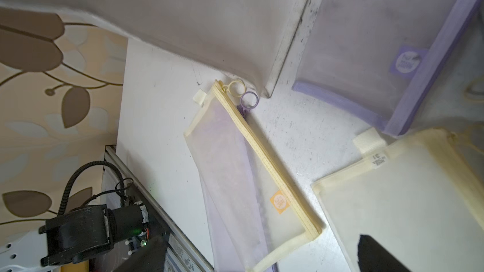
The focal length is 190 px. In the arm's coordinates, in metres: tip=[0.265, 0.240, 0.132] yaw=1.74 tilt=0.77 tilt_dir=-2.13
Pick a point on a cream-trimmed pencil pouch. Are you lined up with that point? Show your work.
Cream-trimmed pencil pouch: at (245, 175)
Where the gripper would land if it went straight down: (330, 194)
Error right in the image ≈ -0.115 m
Error up in the image ≈ 0.006 m
Image right, in the arm's axes = (cos(yaw), sin(yaw)) = (cos(1.74), sin(1.74)) = (-0.168, 0.986)
Image up, in the arm's axes = (-sin(yaw), cos(yaw)) = (-0.986, -0.168)
Move = error right * image right + error up * image up = -0.115 * (-0.168, 0.986) + 0.006 * (-0.986, -0.168) = (0.013, -0.114) m
New position = tip + move = (0.265, 0.240) + (0.013, -0.114) = (0.278, 0.126) m
Distance to move = sqrt(0.013^2 + (-0.114)^2) = 0.115 m
Lined up (within 0.02 m)? 0.115 >= 0.02, so no
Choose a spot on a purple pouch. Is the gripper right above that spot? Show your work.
Purple pouch: at (361, 54)
Where the gripper would land if it went straight down: (330, 194)
Error right in the image ≈ 0.028 m
Error up in the image ≈ 0.129 m
Image right, in the arm's axes = (cos(yaw), sin(yaw)) = (cos(1.74), sin(1.74)) = (-0.168, 0.986)
Image up, in the arm's axes = (-sin(yaw), cos(yaw)) = (-0.986, -0.168)
Move = error right * image right + error up * image up = 0.028 * (-0.168, 0.986) + 0.129 * (-0.986, -0.168) = (-0.132, 0.006) m
New position = tip + move = (0.265, 0.240) + (-0.132, 0.006) = (0.133, 0.246) m
Distance to move = sqrt((-0.132)^2 + 0.006^2) = 0.132 m
Lined up (within 0.02 m)? 0.132 >= 0.02, so no
